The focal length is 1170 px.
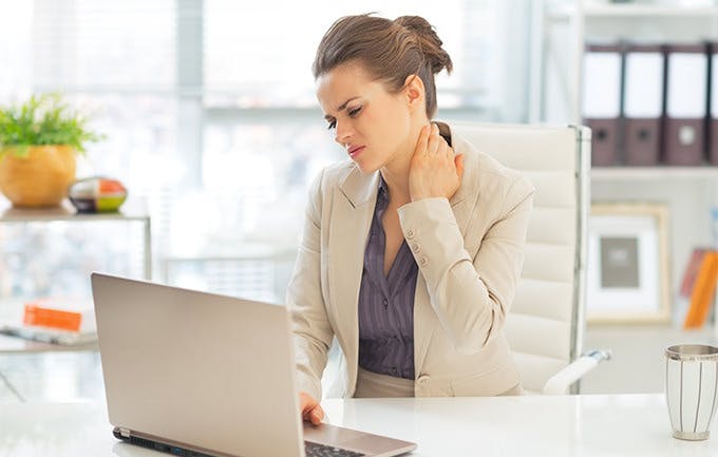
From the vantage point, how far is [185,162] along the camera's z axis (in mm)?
3533

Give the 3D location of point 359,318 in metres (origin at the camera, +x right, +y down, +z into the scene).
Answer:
(0.00, 0.15, 1.97)

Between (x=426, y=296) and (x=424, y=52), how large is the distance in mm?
414

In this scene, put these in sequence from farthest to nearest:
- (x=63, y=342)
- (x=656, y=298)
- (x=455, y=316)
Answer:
1. (x=656, y=298)
2. (x=63, y=342)
3. (x=455, y=316)

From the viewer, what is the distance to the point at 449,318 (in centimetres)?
184

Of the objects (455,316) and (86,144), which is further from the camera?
(86,144)

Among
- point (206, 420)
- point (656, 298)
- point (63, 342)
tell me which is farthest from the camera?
point (656, 298)

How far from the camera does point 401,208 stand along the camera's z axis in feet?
6.16

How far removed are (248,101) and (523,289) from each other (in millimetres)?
1451

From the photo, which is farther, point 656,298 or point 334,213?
point 656,298

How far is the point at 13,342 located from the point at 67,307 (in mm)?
146

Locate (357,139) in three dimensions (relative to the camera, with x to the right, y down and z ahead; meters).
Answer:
(0.00, -0.14, 1.88)

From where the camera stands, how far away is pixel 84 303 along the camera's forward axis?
8.91 feet

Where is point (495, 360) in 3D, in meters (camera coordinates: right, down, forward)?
(0.23, 0.23, 2.00)

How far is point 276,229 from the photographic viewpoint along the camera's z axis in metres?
3.54

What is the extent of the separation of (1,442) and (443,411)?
0.63m

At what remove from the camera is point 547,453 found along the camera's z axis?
1.53 meters

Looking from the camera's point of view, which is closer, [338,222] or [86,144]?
[338,222]

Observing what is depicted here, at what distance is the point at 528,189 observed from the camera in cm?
199

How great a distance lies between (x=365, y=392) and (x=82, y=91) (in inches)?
70.6

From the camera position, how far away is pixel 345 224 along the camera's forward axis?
2.01 m

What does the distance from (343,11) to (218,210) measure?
2.33 feet

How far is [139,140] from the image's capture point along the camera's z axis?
3512 millimetres
